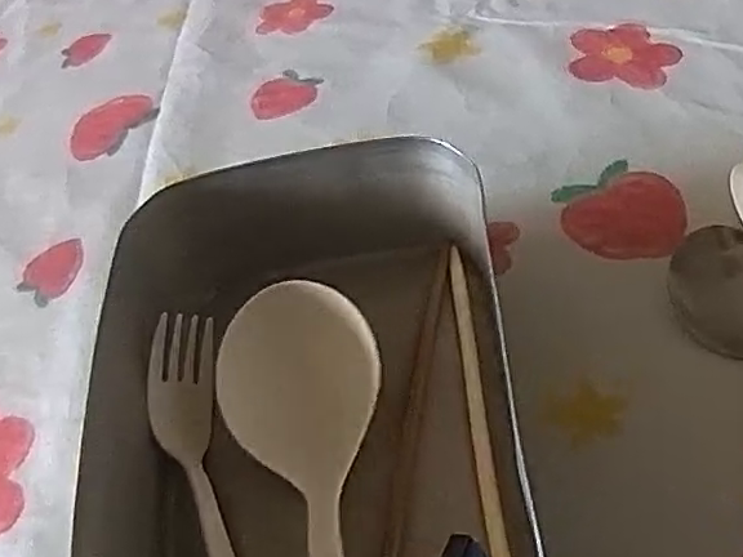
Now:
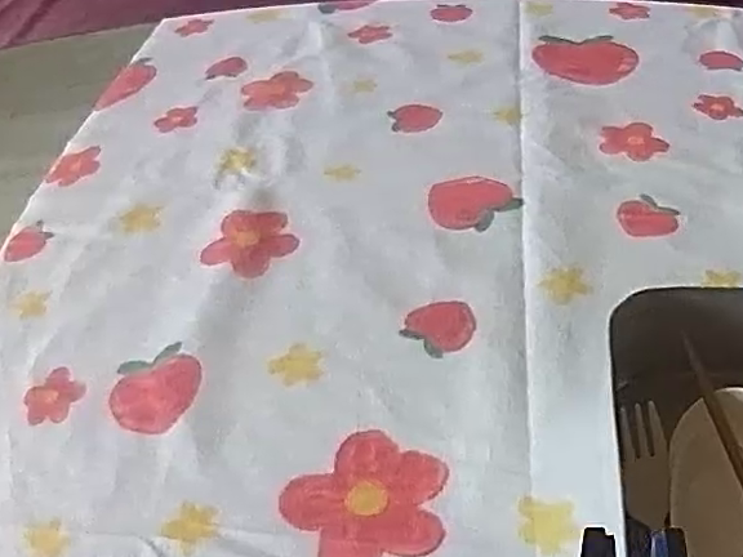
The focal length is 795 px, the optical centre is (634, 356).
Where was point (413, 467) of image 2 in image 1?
[7, 434]
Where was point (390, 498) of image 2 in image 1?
out of view
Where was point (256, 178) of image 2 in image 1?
out of view
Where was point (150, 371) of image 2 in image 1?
out of view
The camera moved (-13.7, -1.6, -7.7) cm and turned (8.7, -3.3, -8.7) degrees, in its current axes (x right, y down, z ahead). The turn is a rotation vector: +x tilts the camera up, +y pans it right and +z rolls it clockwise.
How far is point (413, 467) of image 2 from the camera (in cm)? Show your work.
Match in image 1: (7, 434)
Lens distortion: too large to triangulate
Estimated depth ≈ 31.8 cm
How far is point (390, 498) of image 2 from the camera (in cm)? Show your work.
Match in image 1: out of view, so can't triangulate
Estimated depth ≈ 30.6 cm
